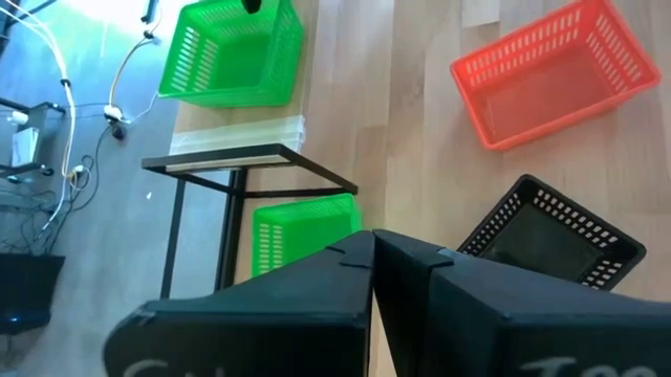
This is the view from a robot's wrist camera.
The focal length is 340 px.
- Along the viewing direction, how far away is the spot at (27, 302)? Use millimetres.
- ~1728 mm.
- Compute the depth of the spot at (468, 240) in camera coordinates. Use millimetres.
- ~344 mm.
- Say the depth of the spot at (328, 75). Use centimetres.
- ~53.6 cm.
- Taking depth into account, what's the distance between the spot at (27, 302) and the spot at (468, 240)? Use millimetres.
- ~2275 mm.
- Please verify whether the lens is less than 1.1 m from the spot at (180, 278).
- No.
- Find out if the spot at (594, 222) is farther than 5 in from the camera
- Yes.
